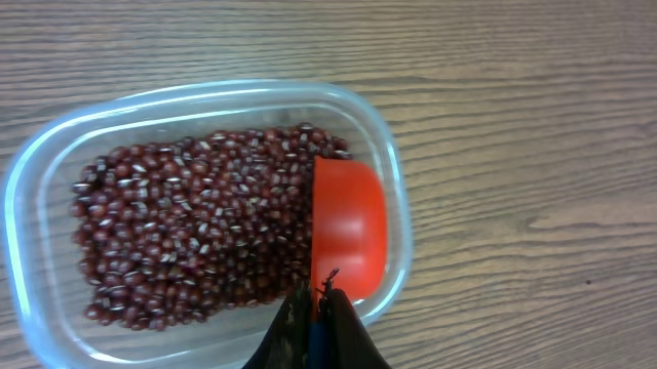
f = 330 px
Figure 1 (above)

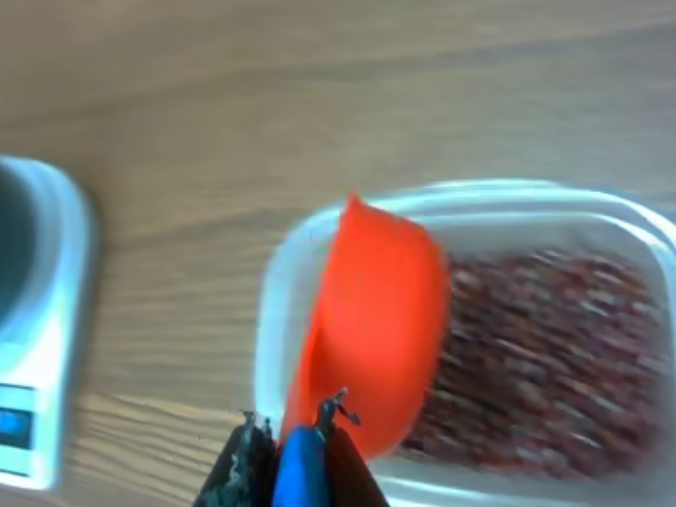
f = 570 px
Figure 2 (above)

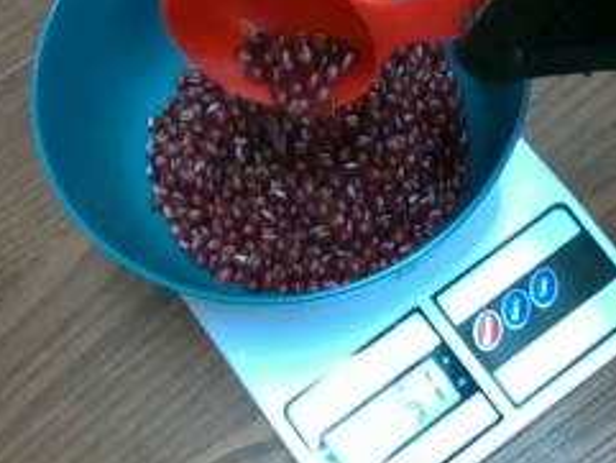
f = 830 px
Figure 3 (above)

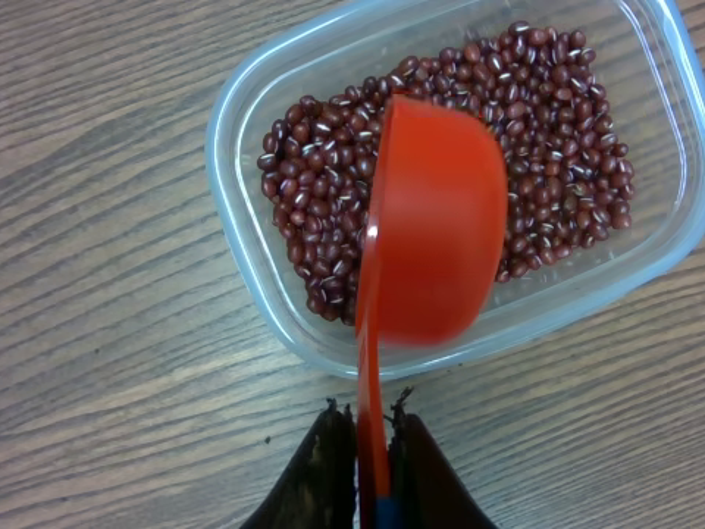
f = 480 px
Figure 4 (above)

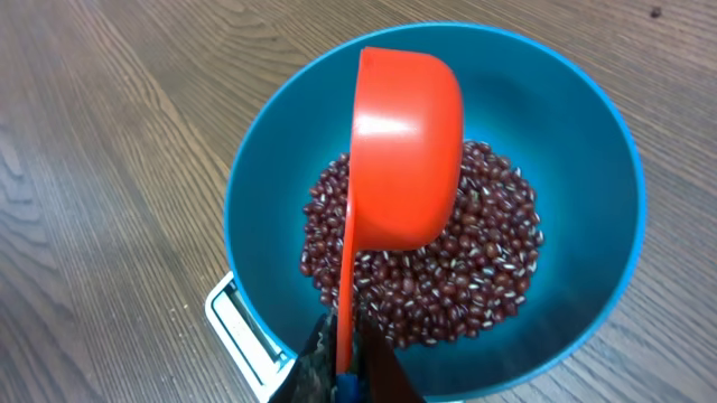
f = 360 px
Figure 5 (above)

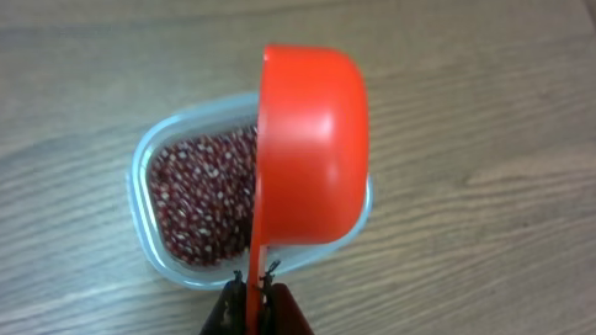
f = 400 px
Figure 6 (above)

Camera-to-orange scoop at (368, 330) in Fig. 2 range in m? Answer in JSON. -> {"answer_m": 0.114}
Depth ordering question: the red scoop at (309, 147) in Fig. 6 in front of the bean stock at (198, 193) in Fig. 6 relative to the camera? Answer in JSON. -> {"answer": true}
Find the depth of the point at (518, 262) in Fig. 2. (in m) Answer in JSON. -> {"answer_m": 0.244}
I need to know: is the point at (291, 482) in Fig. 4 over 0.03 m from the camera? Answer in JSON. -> {"answer": true}
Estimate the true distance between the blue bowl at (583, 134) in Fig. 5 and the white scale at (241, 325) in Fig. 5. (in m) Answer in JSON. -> {"answer_m": 0.216}
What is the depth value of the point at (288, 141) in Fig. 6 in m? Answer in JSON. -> {"answer_m": 0.096}
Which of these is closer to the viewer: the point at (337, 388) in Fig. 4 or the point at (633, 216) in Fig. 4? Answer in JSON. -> {"answer": "point at (633, 216) in Fig. 4"}
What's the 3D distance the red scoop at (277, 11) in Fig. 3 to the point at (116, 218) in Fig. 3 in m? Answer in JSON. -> {"answer_m": 0.103}
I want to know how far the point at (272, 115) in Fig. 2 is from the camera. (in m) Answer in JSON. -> {"answer_m": 0.357}
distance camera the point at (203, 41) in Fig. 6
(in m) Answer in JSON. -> {"answer_m": 0.347}
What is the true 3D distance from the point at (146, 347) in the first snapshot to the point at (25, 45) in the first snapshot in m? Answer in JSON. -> {"answer_m": 0.184}
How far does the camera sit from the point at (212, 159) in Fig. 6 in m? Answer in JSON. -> {"answer_m": 0.292}
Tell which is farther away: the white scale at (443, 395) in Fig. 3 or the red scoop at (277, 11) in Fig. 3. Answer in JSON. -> {"answer": "white scale"}
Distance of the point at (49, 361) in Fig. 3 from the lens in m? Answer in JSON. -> {"answer_m": 0.370}
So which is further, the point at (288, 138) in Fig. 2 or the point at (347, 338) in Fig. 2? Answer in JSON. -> {"answer": "point at (288, 138) in Fig. 2"}
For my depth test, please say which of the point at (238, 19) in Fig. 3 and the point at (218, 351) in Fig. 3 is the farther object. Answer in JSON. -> {"answer": "point at (218, 351) in Fig. 3"}
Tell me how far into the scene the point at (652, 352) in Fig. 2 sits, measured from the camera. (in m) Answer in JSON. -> {"answer_m": 0.214}
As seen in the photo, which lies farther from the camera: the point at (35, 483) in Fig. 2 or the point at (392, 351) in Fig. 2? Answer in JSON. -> {"answer": "point at (35, 483) in Fig. 2"}
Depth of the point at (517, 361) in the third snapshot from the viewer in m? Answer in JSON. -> {"answer_m": 0.320}
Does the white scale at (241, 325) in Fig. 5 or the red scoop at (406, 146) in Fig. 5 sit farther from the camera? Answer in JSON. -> {"answer": "white scale"}
